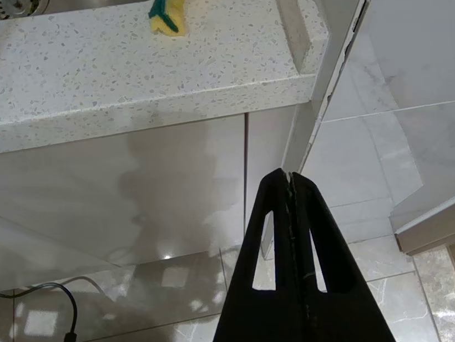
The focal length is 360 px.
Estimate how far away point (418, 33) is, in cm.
26.1
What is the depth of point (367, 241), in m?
1.12
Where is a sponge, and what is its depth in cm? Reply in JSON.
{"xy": [167, 20], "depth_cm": 28.7}
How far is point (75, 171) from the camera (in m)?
0.41
